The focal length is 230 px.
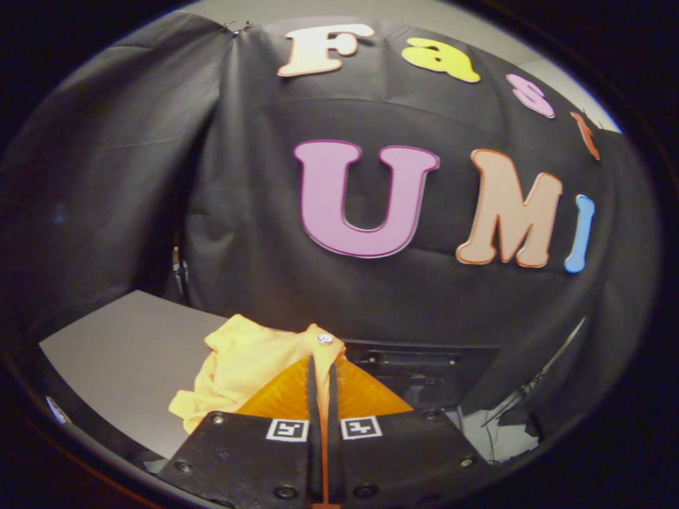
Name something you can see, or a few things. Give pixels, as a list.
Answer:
- black cloth wall (235, 212)
- dark box-like machine (426, 371)
- grey tabletop (122, 353)
- yellow garment (238, 367)

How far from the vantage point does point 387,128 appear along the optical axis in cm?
34.1

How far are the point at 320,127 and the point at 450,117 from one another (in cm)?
24.5

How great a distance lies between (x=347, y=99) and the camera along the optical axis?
1.087ft

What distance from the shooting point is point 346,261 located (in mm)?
408

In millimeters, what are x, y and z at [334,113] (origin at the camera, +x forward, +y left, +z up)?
(342, 5, 289)

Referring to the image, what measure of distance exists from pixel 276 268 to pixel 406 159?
12.69 inches

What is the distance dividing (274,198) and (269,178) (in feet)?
0.14

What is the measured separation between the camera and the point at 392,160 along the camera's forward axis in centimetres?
35.0

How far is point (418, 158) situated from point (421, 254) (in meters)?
0.19

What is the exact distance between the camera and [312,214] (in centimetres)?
39.0

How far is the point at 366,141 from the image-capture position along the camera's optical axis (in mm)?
350

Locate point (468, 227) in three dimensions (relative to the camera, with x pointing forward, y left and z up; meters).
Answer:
(0.373, -0.234, 0.058)

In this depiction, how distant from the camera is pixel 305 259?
1.355 ft

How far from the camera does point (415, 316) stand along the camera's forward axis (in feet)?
1.37
